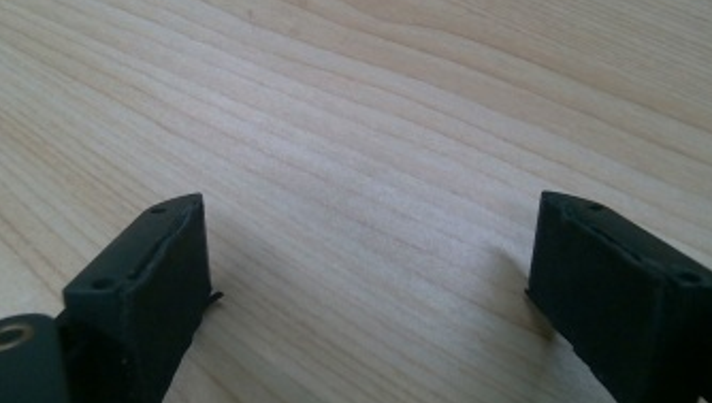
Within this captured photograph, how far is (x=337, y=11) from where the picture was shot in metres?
0.146

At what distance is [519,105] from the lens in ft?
0.433

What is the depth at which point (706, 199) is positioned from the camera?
0.398 feet

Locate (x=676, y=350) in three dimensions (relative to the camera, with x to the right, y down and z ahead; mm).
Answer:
(42, 20, 64)

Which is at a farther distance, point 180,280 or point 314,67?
point 314,67

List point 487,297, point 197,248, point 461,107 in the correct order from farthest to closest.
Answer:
point 461,107, point 487,297, point 197,248

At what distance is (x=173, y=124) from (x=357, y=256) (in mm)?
62

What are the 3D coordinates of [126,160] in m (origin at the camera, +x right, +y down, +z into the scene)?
(-0.060, -0.011, 0.117)

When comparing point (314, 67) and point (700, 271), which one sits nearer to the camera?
point (700, 271)

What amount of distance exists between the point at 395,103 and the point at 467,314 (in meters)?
0.060

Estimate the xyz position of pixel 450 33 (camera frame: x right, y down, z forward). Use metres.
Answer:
(0.029, -0.052, 0.144)

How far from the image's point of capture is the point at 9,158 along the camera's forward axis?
0.379ft

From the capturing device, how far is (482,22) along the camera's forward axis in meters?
0.146

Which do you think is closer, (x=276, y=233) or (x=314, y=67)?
(x=276, y=233)

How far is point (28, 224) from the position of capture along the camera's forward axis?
0.108m

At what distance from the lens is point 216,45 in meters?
0.137

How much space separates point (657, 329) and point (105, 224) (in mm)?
111

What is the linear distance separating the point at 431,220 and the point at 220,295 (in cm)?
5.3

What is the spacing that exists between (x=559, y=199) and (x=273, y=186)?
0.065m

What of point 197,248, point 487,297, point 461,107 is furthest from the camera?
point 461,107

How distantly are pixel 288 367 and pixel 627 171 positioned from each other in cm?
9.9

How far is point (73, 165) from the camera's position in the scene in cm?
11.6

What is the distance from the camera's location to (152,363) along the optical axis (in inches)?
2.52
